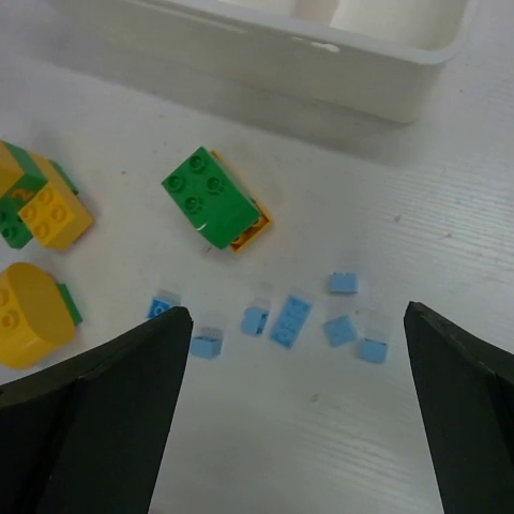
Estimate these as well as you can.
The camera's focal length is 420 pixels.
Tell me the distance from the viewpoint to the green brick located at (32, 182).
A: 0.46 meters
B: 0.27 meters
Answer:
B
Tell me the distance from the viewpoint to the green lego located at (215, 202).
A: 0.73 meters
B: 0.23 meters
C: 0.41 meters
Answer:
B
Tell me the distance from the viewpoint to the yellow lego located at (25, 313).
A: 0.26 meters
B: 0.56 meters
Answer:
A
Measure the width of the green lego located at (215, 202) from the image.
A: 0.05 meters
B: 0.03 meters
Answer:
B
